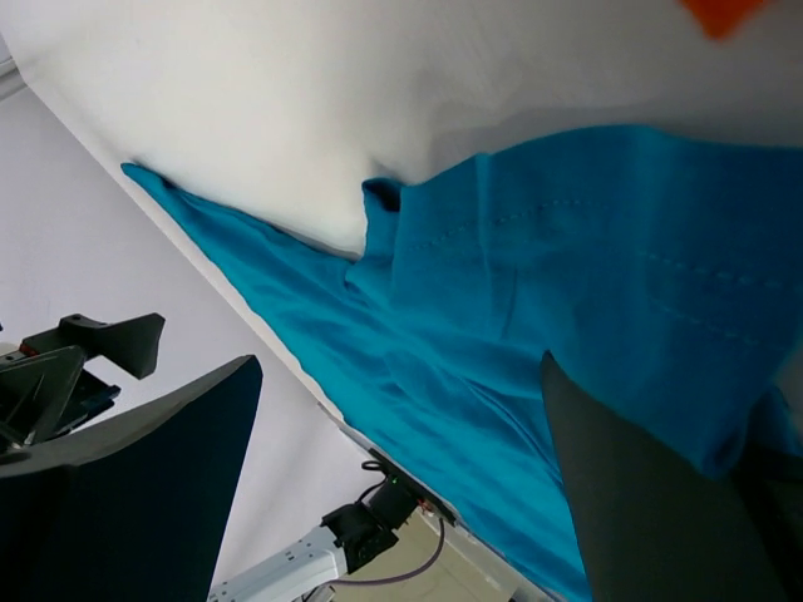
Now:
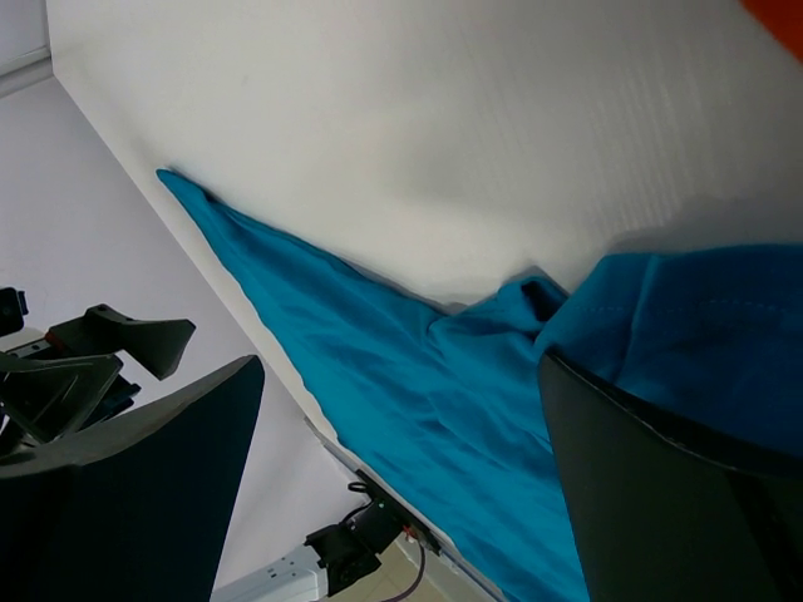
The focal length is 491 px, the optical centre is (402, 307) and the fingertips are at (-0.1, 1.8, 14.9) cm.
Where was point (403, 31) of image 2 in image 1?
out of view
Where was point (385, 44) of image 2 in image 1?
out of view
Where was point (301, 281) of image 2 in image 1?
[252, 256]
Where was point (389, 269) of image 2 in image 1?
[312, 228]
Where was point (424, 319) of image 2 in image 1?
[340, 271]
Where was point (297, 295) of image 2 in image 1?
[253, 271]
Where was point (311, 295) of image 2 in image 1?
[264, 269]
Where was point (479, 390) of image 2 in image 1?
[412, 339]
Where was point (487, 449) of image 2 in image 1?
[432, 403]
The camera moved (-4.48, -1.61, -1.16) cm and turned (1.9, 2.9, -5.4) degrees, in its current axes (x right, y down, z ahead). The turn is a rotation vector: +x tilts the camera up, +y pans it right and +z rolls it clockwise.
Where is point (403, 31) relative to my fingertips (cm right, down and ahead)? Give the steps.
In image 1: out of view, so can't triangulate
Depth by eye ≈ 13.4 cm
Right of the camera = (x - centre x) * depth / focal length = (403 - 402) * 13.4 / 491 = 0.0 cm
Down from the camera = (y - centre y) * depth / focal length = (31 - 307) * 13.4 / 491 = -7.5 cm
From the fingertips = (right, down, depth) - fingertips = (0.0, -7.5, 13.4) - (-0.1, 1.8, 14.9) = (0.1, -9.3, -1.5) cm
Is that point where the fingertips would close? no
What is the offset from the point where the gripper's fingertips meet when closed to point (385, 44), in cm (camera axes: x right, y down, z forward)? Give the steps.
In image 1: out of view, so can't triangulate
Depth by eye ≈ 14.2 cm
Right of the camera = (x - centre x) * depth / focal length = (385 - 402) * 14.2 / 491 = -0.5 cm
Down from the camera = (y - centre y) * depth / focal length = (44 - 307) * 14.2 / 491 = -7.6 cm
From the fingertips = (right, down, depth) - fingertips = (-0.5, -7.6, 14.2) - (-0.1, 1.8, 14.9) = (-0.4, -9.4, -0.7) cm
Is that point where the fingertips would close? no
